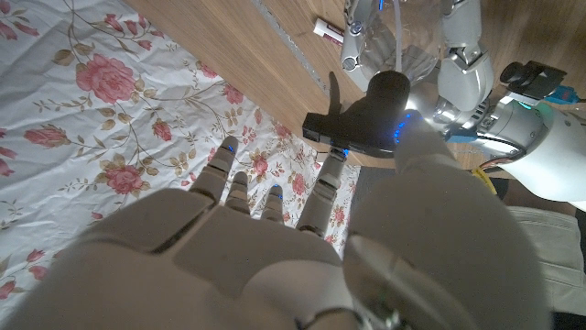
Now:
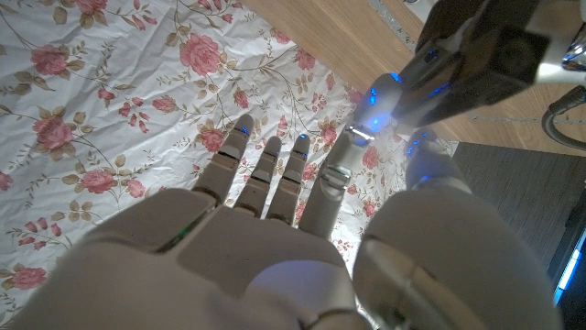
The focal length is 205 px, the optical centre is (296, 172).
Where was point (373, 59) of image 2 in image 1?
[296, 99]
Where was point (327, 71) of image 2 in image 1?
[255, 107]
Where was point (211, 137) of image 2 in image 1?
[122, 176]
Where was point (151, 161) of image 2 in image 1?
[16, 216]
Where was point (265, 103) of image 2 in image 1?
[193, 135]
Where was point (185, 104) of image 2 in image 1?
[81, 136]
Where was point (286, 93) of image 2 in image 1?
[215, 126]
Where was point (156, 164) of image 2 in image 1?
[25, 219]
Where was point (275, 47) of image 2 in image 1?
[201, 79]
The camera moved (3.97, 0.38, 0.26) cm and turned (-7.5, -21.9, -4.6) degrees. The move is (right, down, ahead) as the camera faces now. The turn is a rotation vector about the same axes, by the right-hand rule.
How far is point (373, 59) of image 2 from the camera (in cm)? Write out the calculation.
In image 1: (296, 99)
Lens distortion: small, but non-square pixels can throw off triangulation
Depth by eye ≈ 47.5 cm
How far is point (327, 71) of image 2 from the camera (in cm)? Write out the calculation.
In image 1: (255, 107)
Lens distortion: small, but non-square pixels can throw off triangulation
Depth by eye ≈ 60.1 cm
